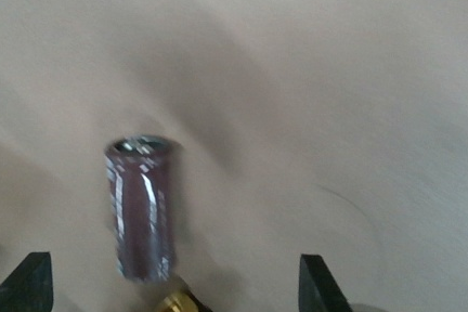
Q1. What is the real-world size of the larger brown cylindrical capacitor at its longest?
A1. 0.06 m

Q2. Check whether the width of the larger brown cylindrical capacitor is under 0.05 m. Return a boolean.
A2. true

